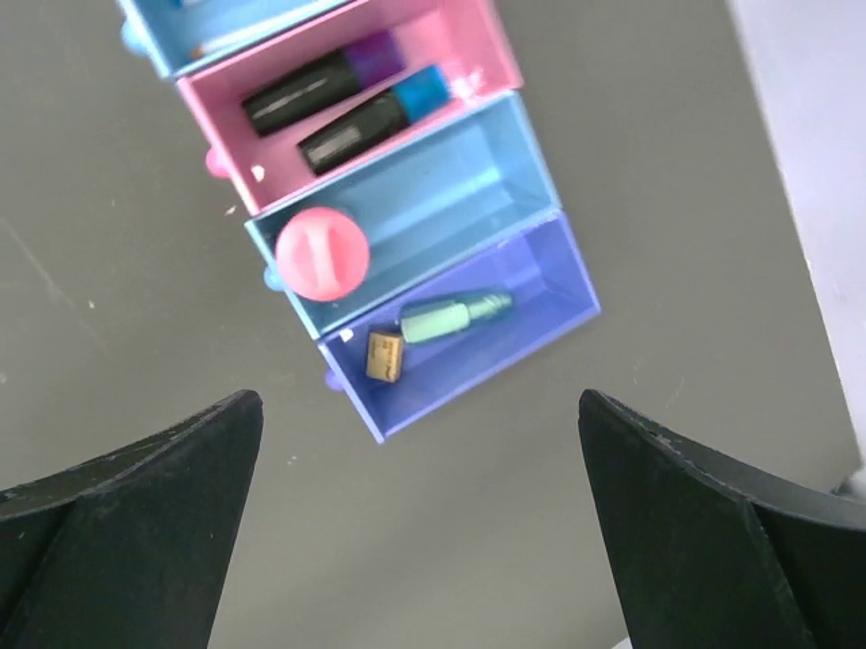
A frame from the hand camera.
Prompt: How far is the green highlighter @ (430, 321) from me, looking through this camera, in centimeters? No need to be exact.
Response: about 38 cm

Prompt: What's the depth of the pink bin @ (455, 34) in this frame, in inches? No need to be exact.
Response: about 13 in

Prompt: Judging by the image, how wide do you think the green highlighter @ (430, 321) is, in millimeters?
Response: about 24 mm

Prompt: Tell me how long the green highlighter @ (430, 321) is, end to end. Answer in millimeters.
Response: about 86 mm

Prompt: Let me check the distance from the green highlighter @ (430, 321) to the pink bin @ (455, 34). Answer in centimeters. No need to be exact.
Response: about 19 cm

